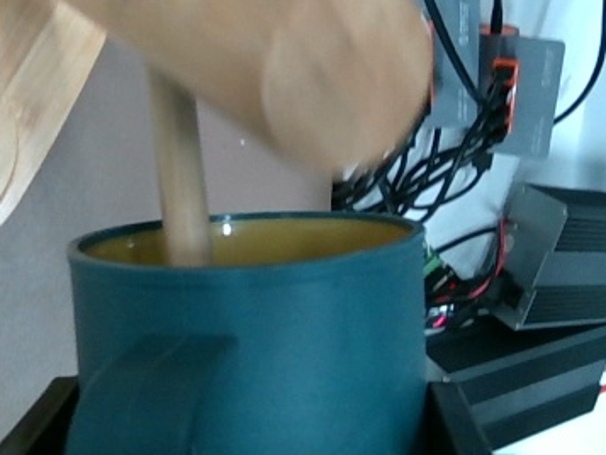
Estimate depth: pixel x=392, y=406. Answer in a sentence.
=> The camera sees pixel x=392, y=406 at a depth of 12.6 cm.
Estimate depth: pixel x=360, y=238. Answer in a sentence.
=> The camera sees pixel x=360, y=238 at a depth of 16.5 cm.
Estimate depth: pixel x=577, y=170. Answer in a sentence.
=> The camera sees pixel x=577, y=170 at a depth of 62.5 cm.
